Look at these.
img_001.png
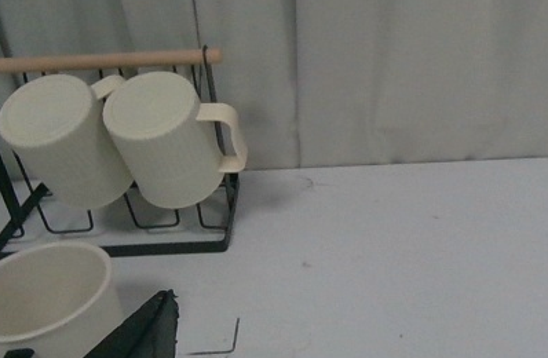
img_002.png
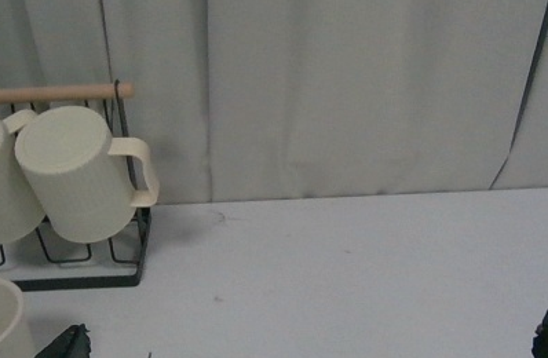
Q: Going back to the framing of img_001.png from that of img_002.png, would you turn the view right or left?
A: left
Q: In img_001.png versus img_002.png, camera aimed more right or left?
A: left
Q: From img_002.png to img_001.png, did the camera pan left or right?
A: left
